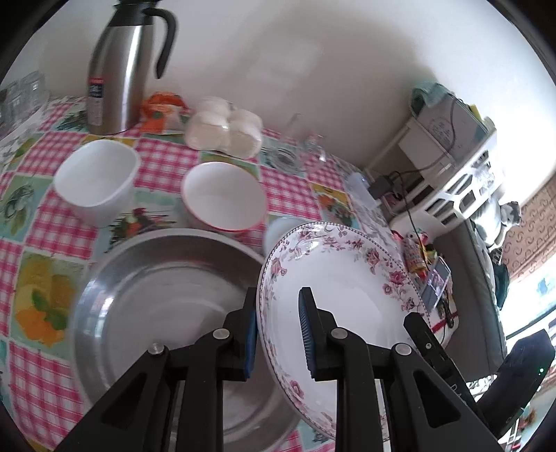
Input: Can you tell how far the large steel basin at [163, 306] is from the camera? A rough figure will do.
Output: I'd estimate 18 cm.
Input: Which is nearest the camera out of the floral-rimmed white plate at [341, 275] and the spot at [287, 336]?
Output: The spot at [287, 336].
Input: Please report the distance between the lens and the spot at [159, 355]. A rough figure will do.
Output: I'd estimate 6 cm.
